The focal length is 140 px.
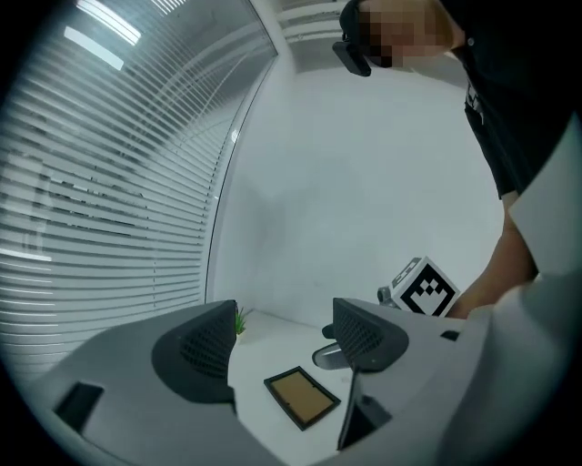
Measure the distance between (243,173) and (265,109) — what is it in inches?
16.57

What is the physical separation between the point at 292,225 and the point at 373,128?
2.368 ft

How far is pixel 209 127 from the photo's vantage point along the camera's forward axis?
0.352m

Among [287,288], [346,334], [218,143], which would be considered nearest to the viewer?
[346,334]

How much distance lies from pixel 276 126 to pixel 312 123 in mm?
218

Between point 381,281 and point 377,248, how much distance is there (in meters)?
0.146

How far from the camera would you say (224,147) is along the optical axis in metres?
0.427

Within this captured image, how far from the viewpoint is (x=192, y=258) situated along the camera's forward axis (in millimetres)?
366

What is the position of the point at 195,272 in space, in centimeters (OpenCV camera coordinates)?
(-30.0, 12.7, 37.7)

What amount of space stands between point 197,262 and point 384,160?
90.9 centimetres

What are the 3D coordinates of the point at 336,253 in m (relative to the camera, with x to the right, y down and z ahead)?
(0.199, 0.090, 0.576)

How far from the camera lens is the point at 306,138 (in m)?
0.688

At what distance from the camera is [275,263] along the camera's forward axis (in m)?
0.649

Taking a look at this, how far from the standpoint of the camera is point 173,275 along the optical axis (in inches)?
11.92

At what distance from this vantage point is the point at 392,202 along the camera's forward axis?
53.1 cm

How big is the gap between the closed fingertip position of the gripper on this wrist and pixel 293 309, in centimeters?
57.7

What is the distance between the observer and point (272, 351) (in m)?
0.362

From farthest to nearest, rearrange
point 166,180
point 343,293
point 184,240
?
point 343,293, point 184,240, point 166,180

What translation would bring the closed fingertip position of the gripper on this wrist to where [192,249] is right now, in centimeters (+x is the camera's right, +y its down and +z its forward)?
(-30.7, -0.1, 25.6)

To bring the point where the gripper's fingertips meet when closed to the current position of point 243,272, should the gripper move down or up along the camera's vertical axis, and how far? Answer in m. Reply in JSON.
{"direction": "down", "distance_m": 0.119}

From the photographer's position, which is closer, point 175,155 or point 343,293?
point 175,155

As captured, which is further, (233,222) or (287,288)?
(287,288)

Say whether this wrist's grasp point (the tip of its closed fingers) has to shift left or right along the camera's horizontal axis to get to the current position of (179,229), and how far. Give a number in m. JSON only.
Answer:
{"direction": "left", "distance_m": 0.317}

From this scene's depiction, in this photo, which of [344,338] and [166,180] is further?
[166,180]

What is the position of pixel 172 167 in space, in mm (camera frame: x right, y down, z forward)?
(-310, -173, 274)

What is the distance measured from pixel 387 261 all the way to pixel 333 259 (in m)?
0.239

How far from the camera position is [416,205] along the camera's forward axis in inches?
19.58
